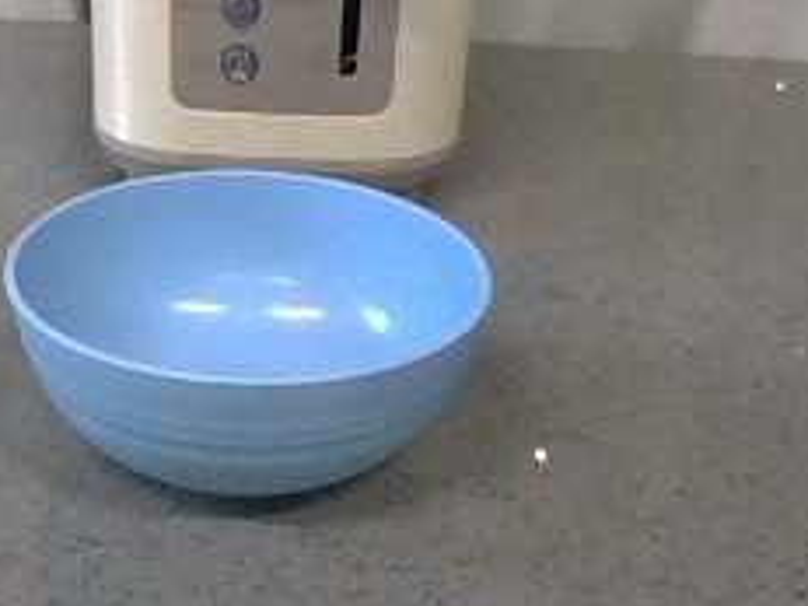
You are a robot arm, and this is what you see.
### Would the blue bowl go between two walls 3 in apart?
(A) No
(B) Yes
(A) No

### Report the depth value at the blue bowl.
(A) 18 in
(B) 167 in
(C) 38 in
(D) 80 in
(A) 18 in

